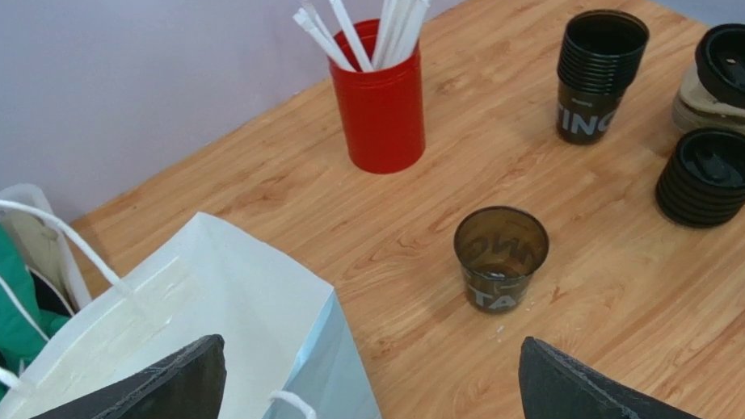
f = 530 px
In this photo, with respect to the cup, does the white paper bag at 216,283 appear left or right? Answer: left
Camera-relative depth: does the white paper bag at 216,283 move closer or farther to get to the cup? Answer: farther
